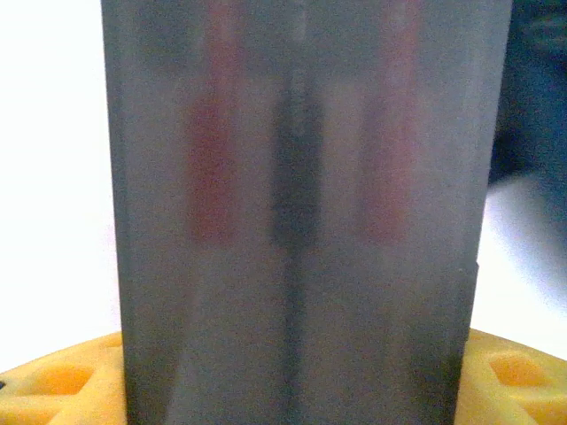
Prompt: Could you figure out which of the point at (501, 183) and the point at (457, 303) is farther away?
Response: point at (501, 183)

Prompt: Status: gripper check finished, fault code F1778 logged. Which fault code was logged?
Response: F1778

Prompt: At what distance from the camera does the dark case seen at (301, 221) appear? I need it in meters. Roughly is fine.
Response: 0.06

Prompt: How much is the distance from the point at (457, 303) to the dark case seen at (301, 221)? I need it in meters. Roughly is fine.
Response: 0.04

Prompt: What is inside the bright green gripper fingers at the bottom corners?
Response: the gripper fingers are yellow-orange, not green

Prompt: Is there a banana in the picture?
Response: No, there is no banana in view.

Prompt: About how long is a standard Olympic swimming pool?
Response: 50 metres

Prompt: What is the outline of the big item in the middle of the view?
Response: roughly rectangular, narrowing slightly downward

